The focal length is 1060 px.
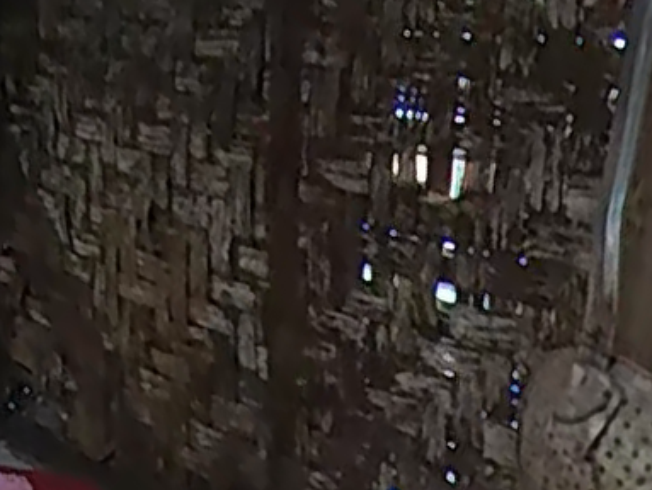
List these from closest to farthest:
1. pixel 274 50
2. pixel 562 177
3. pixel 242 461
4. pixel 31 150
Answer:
pixel 562 177, pixel 274 50, pixel 242 461, pixel 31 150

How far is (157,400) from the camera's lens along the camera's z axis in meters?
1.18

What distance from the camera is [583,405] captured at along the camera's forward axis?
23.58 inches

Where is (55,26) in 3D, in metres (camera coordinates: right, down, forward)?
(-0.309, -0.249, 1.196)

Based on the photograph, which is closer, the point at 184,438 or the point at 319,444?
the point at 319,444

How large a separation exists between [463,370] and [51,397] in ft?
2.20

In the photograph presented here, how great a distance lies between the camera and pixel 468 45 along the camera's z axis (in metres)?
0.85

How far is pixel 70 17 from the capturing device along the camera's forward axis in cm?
117.7

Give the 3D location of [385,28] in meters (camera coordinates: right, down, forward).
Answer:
(0.050, -0.183, 0.893)

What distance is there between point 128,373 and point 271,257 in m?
0.29

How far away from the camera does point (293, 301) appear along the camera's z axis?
100.4 centimetres

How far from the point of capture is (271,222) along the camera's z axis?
1013mm

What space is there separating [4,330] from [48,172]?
0.24m

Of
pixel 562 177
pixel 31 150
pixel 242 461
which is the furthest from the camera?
pixel 31 150

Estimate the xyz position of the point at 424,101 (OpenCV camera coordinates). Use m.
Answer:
(0.081, -0.118, 0.874)

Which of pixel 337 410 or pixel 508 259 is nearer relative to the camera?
pixel 508 259

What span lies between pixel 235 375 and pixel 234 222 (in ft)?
0.54

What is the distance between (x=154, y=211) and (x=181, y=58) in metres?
0.18

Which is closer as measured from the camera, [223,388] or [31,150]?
[223,388]

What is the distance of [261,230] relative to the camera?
3.374ft

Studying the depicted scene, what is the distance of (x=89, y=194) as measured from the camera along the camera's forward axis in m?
1.21

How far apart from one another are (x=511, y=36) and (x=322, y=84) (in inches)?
7.62

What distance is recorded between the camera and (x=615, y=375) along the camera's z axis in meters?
0.59
